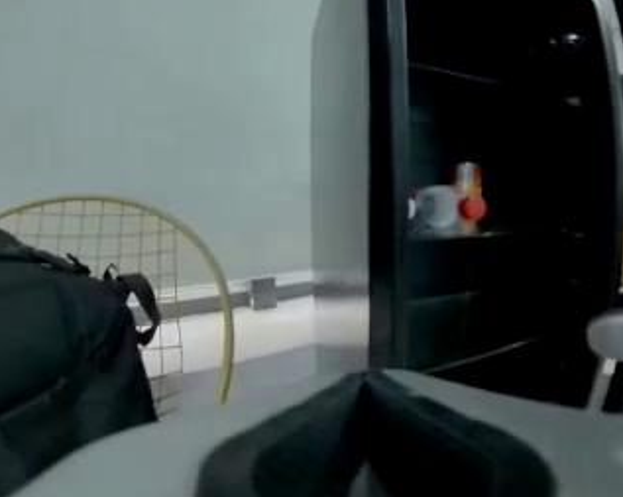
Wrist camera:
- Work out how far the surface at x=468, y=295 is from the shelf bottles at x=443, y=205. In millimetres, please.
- About 280 mm
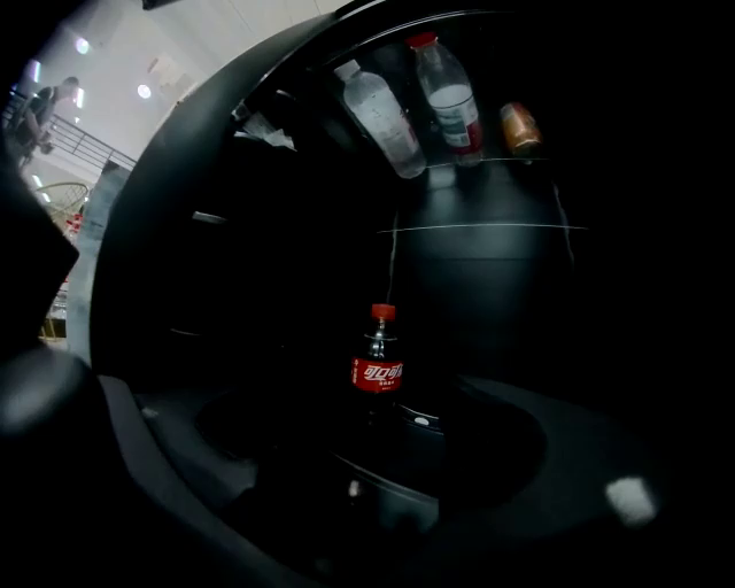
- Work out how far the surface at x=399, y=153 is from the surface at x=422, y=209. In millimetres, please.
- About 100 mm
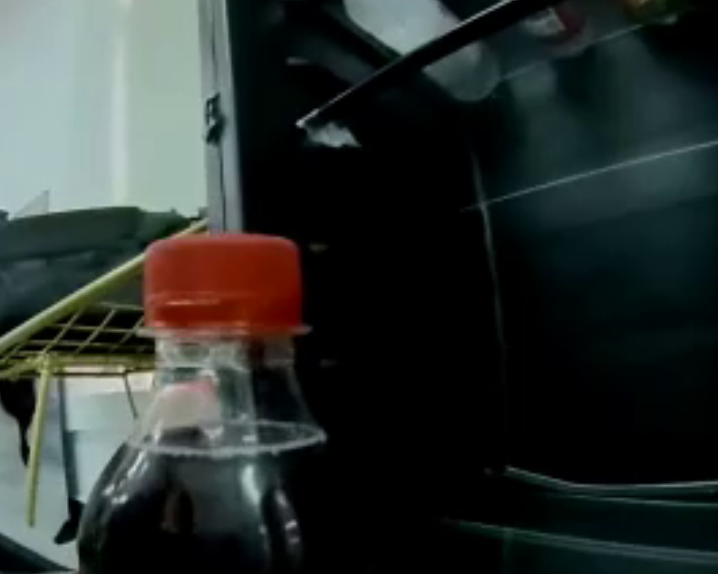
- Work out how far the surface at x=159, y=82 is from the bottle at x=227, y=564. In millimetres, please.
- About 1540 mm
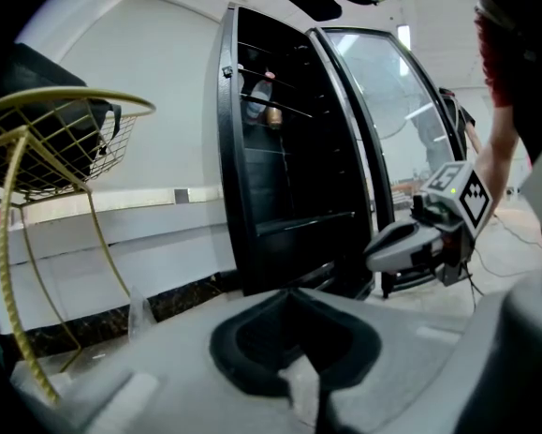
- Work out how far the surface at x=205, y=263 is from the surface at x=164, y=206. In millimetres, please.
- About 272 mm
